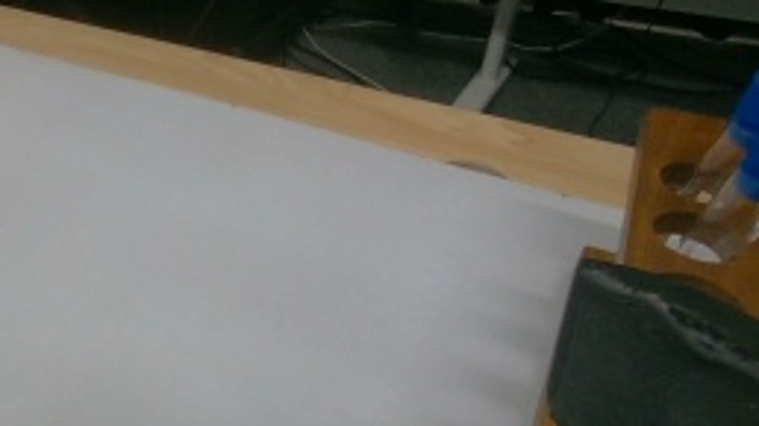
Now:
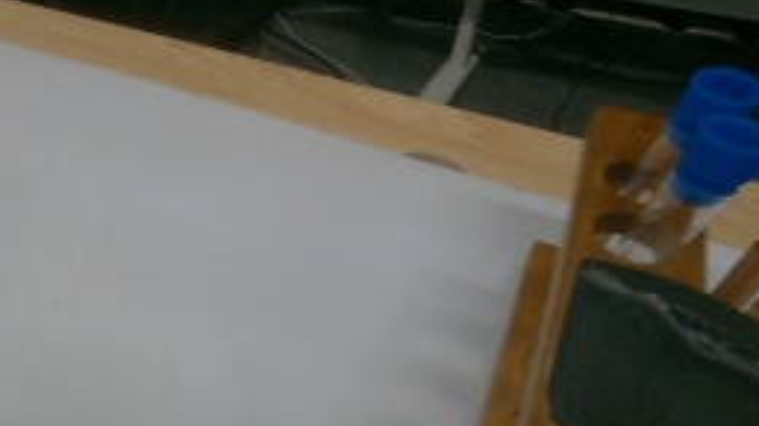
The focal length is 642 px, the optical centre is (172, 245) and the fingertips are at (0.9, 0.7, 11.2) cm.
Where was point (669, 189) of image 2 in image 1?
[733, 187]
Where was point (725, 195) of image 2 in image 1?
out of view
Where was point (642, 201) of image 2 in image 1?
[703, 200]
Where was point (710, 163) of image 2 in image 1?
out of view
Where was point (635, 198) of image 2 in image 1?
[695, 198]
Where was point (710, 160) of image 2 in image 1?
out of view
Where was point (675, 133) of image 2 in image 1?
[737, 131]
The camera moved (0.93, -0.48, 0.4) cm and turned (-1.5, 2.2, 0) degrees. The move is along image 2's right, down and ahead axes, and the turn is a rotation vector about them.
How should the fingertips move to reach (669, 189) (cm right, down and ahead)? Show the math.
In image 1: (733, 187)
Lens distortion: small
Without the rotation = (733, 187) rotated by (1.5, -2.2, 0) degrees = (692, 172)
Shift in x = 692 - 669 = 23 px
Pixels from centre = 692 - 172 = 520 px
Depth = (focal length * move right - pixels from centre * move ahead) / shift = (642 * 0.93 - 520 * 0.4) / 23 = (597.06 - 208) / 23 = 389.06 / 23 = 16.9 cm
Right of the camera = (x - centre x) * depth / focal length = (669 - 172) * 16.9 / 642 = 13.1 cm
Down from the camera = (y - centre y) * depth / focal length = (189 - 245) * 16.9 / 642 = -1.5 cm
Offset = (right, down, depth) - fingertips = (13.1, -1.5, 16.9) - (0.9, 0.7, 11.2) = (12.2, -2.2, 5.7) cm
Between the fingers? no
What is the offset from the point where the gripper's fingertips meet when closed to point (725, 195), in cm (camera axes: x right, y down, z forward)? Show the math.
In image 1: out of view, so can't triangulate
Depth by eye ≈ 15.9 cm
Right of the camera ≈ 13.9 cm
Down from the camera ≈ -1.3 cm
Offset = (right, down, depth) - fingertips = (13.9, -1.3, 15.9) - (0.9, 0.7, 11.2) = (13.0, -2.0, 4.7) cm
Between the fingers? no
